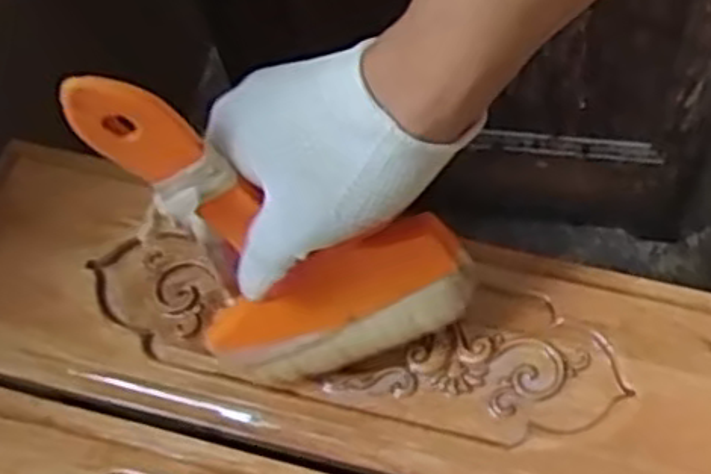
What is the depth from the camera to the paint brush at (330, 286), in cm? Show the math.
Edge pixels: (61, 110), (471, 291)
True span across the view ≈ 18.8 cm
Apparent span = √((471 - 61)² + (291 - 110)²) = 448 px
Focal length ≈ 900 px
Depth = focal length × true span / apparent span = 900 × 18.8 / 448 = 37.8 cm
